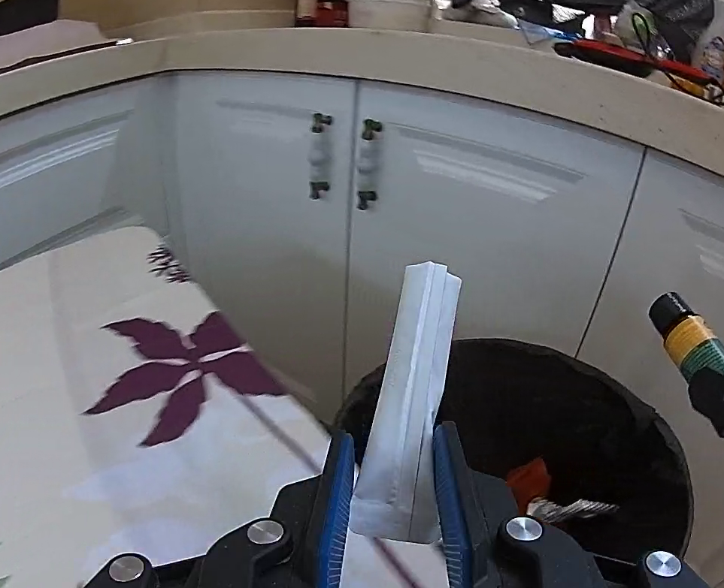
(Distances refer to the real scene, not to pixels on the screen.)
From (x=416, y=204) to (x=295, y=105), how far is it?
220 millimetres

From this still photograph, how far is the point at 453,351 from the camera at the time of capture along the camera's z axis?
15.40 inches

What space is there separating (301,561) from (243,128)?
27.01 inches

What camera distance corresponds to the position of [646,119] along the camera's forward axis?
338 millimetres

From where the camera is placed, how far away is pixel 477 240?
52.9 cm

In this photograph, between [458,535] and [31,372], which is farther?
[31,372]

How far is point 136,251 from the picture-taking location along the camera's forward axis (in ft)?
1.197

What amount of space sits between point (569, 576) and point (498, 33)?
3.408 ft

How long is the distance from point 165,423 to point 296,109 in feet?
1.618

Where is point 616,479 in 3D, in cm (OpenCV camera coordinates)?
(22.0, 15.9, 33.3)

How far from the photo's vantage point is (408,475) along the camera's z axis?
4.52 inches

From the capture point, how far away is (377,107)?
52.5 cm

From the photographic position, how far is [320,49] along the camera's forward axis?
1.657ft

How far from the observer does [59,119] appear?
560 mm

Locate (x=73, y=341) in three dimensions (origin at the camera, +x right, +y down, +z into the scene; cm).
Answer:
(-19.2, 2.7, 26.2)

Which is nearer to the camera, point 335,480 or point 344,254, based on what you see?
point 335,480

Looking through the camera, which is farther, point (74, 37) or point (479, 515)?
point (74, 37)
